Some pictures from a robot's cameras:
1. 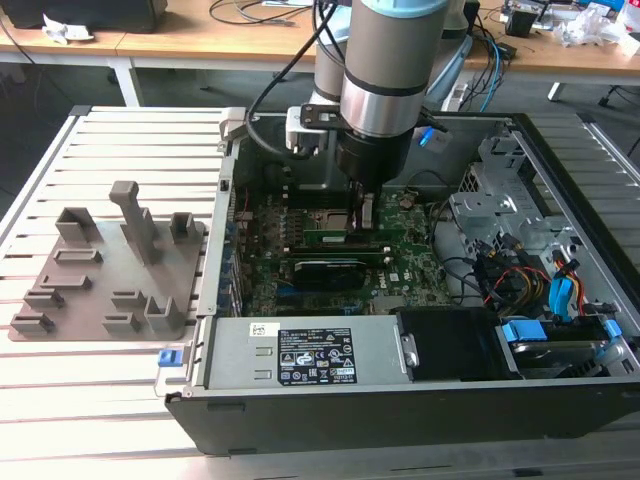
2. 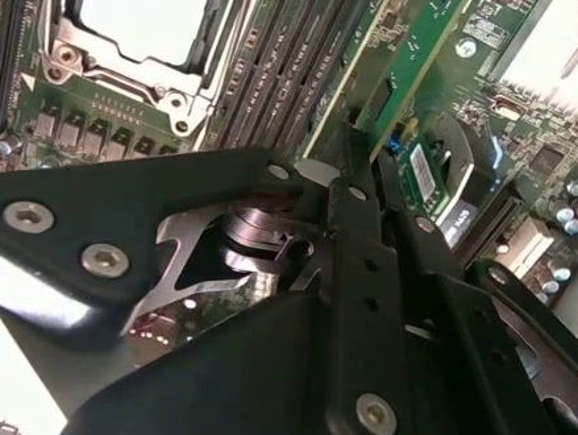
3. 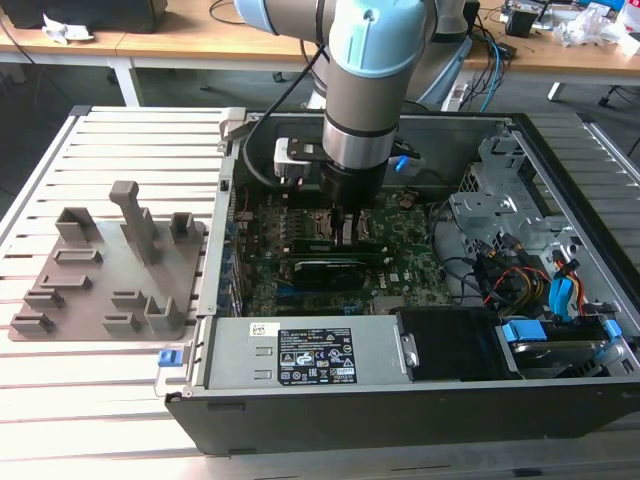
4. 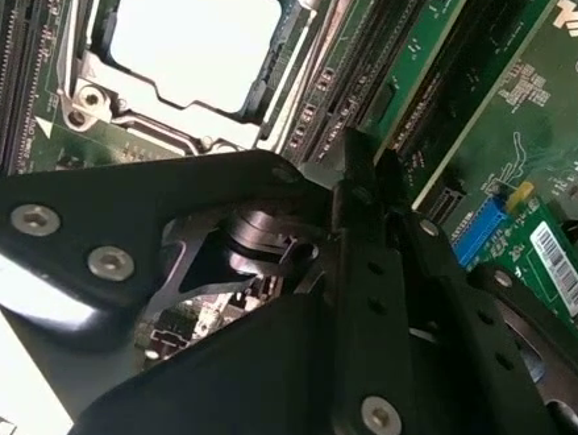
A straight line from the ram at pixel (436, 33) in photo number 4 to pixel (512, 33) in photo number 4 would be 2.0 cm long.
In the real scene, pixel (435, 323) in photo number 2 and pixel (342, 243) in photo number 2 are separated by 2.3 cm, point to point.
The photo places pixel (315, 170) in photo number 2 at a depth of 13.8 cm.
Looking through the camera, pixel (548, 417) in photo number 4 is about 7.7 cm away.
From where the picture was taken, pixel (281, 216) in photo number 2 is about 11.5 cm away.
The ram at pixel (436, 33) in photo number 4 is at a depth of 13.7 cm.
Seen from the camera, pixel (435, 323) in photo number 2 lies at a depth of 9.7 cm.
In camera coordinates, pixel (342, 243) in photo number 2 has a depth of 9.8 cm.
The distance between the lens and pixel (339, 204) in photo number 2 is 11.7 cm.
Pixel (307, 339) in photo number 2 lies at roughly 8.3 cm from the camera.
